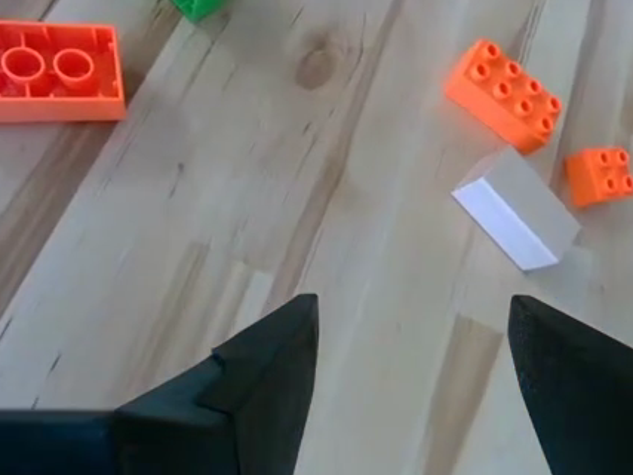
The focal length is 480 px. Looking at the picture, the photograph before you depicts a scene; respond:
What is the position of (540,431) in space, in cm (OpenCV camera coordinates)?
(4.3, 3.7, 8.7)

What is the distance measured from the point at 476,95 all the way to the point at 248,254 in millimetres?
151

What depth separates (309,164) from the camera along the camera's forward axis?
0.235 metres

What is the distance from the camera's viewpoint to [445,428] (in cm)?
22.6

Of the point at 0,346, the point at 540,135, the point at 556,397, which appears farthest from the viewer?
the point at 540,135

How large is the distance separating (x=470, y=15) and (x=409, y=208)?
0.443 feet

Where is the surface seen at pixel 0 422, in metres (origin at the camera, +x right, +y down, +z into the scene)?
(-0.023, 0.013, 0.038)

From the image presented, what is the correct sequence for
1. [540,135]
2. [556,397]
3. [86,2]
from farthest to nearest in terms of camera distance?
[540,135] > [86,2] > [556,397]

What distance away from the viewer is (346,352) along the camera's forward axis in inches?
8.71

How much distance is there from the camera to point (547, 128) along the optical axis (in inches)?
10.09

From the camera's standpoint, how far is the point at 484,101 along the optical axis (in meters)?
0.257

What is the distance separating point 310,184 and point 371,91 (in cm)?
6.4

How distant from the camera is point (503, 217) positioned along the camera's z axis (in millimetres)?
235

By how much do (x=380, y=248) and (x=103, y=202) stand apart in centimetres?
12.3

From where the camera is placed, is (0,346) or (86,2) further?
(86,2)

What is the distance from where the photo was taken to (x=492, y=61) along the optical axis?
0.254m

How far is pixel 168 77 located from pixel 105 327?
111mm

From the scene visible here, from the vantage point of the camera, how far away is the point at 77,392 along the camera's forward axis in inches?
7.53

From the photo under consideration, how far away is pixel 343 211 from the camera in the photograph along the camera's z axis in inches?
9.25

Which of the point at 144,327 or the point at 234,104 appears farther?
the point at 234,104

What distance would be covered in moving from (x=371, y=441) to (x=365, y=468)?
0.011m

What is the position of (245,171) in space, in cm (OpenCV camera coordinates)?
(-3.2, -3.0, 22.6)

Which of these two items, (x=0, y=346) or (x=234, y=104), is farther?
(x=234, y=104)
